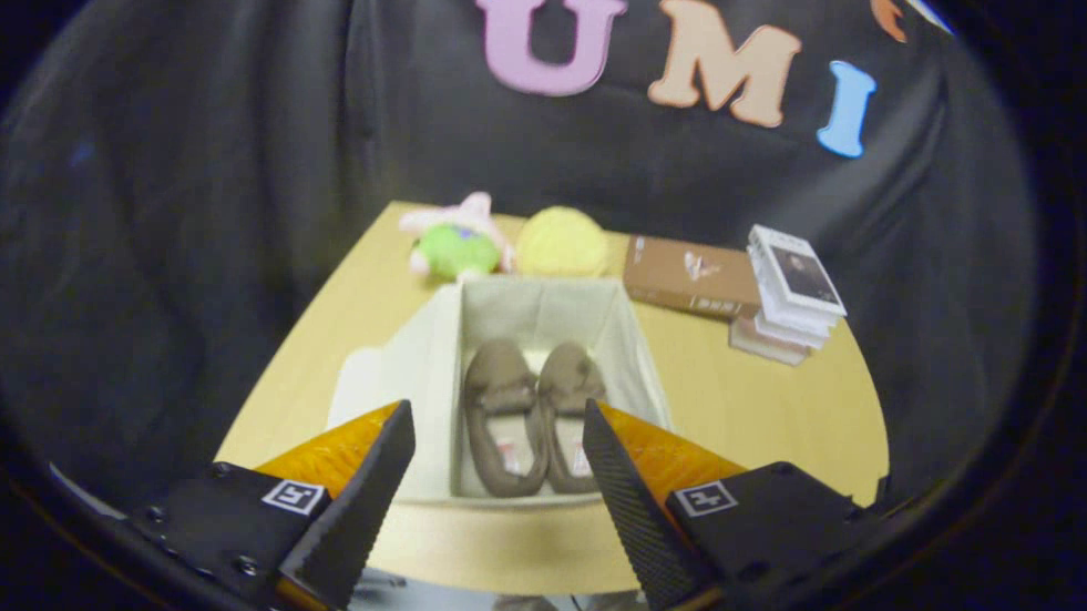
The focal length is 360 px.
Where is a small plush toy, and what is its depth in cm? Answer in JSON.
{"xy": [562, 244], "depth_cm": 58.7}
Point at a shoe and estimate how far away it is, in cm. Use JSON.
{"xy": [498, 394], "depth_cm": 36.0}
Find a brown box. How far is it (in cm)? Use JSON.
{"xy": [695, 277], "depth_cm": 60.5}
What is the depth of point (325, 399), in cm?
42.9
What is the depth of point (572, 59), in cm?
64.7
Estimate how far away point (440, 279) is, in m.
0.647
